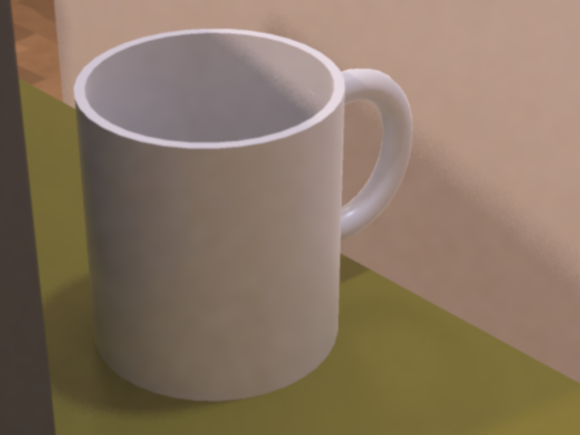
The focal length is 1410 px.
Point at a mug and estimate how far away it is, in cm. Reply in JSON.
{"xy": [223, 217], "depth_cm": 38.2}
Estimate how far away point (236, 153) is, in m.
0.372
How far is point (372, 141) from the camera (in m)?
0.791
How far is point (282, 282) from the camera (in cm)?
40.0
